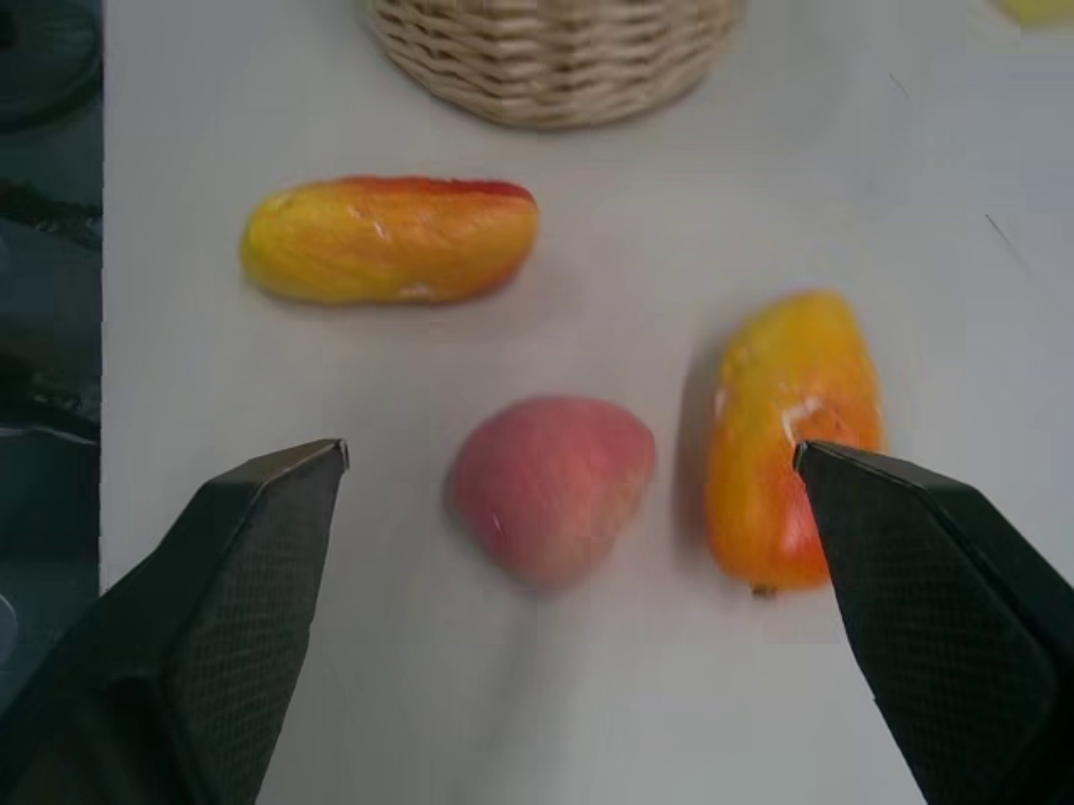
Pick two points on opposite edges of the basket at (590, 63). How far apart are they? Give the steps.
Actual span ≈ 14.8 cm
Endpoints: (398, 63), (712, 63)
Span in pixels = 712 - 398 = 314 px
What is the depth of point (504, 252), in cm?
25.1
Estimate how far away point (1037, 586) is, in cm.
6.2
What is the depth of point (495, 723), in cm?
20.8
